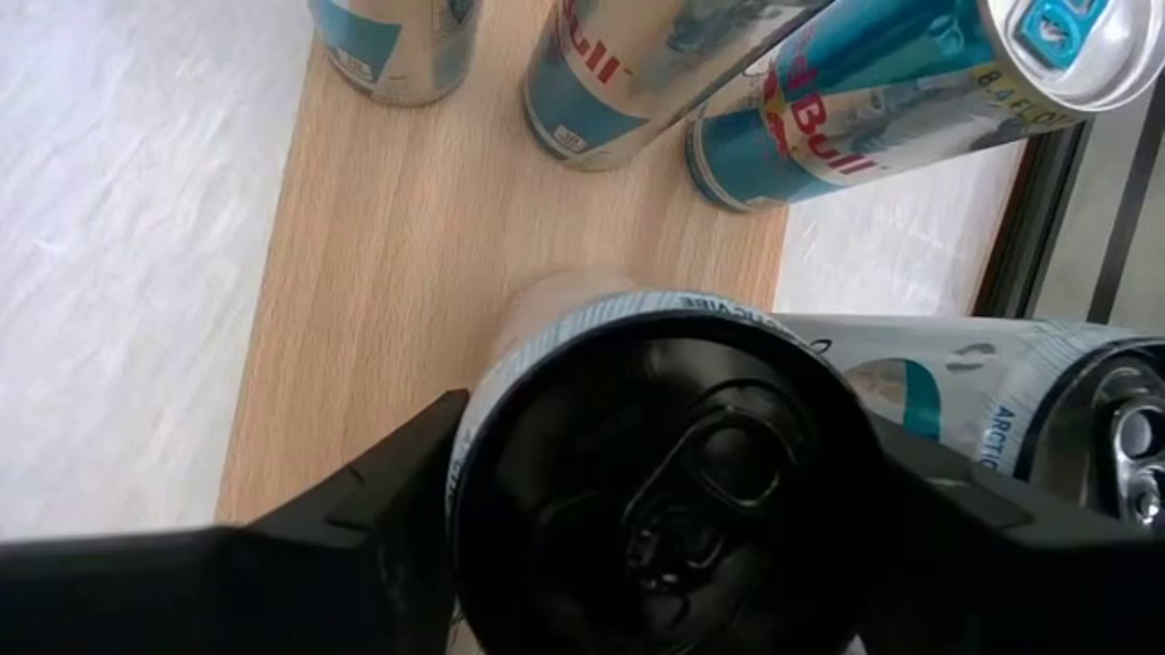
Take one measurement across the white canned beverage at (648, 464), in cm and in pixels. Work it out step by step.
True size ≈ 5.7 cm
Edges: (452, 461), (880, 469)
Size in the image = √((880 - 452)² + (469 - 461)²) = 428 px
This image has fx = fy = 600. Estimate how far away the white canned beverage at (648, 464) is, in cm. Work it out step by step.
Distance = focal length · true size / size in the image = 600 · 5.7 / 428 = 8.0 cm
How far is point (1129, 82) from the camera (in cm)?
12.3
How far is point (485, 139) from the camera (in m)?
0.22
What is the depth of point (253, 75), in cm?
24.1
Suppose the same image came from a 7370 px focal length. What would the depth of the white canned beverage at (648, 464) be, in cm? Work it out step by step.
Distance = focal length · true size / size in the image = 7370 · 5.7 / 428 = 98.2 cm
